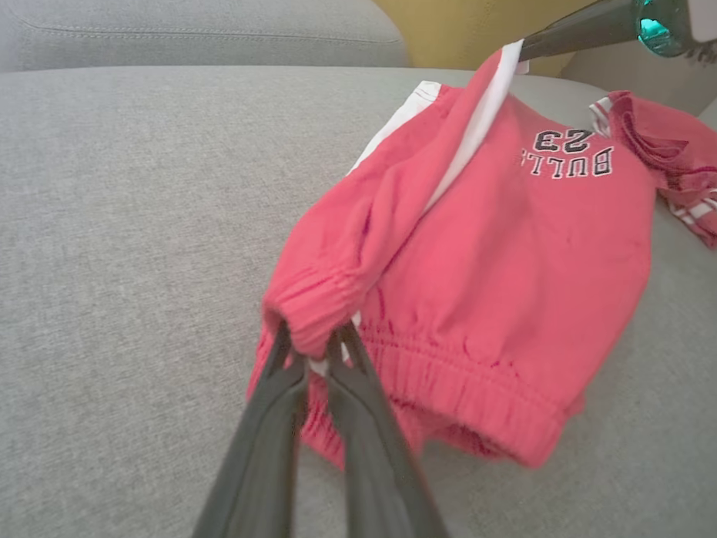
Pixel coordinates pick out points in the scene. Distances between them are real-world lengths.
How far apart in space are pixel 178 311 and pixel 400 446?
11.8 cm

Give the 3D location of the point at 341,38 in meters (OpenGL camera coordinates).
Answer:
(-0.025, 0.323, -0.538)

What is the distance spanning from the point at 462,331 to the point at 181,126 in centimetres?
21.1

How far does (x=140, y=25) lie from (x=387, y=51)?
0.357m

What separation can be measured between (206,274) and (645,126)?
16.46 inches

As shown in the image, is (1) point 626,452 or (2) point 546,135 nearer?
(1) point 626,452

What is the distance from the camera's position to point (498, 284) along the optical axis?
0.137m

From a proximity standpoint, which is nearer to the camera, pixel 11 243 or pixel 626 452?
pixel 11 243

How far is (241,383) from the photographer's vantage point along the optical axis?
14.0 cm

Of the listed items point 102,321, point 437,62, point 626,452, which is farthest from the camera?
point 437,62

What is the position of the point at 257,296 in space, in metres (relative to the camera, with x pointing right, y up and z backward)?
(-0.045, -0.012, -0.165)

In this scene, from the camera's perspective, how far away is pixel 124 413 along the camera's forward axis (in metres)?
0.120

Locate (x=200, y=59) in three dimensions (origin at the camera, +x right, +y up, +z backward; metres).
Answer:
(-0.186, 0.248, -0.432)

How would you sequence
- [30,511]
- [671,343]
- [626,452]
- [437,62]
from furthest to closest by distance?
[437,62] > [671,343] > [626,452] > [30,511]

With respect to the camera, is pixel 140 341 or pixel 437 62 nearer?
pixel 140 341

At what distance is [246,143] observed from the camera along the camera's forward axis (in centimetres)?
23.2

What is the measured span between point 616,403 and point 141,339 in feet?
0.754

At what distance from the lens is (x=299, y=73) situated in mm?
330

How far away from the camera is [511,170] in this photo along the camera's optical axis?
182 mm

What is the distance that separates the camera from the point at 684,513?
18.3 cm

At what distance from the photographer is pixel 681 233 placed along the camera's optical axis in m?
0.337

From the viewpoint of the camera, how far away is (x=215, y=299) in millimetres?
157

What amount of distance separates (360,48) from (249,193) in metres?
0.458
